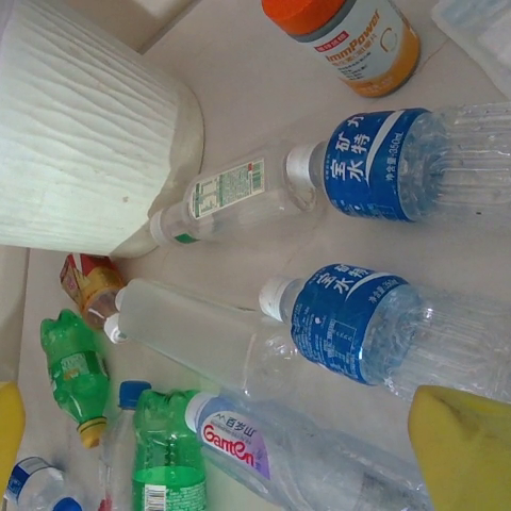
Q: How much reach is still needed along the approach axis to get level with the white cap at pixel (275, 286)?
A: About 17.5 centimetres
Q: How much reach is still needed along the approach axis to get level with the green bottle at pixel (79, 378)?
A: About 27.6 centimetres
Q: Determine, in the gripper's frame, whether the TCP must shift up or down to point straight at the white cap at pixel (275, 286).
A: Down
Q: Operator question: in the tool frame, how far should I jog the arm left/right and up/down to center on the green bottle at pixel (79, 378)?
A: 14.8 centimetres left / 25.2 centimetres down
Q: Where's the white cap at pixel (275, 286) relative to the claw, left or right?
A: Right
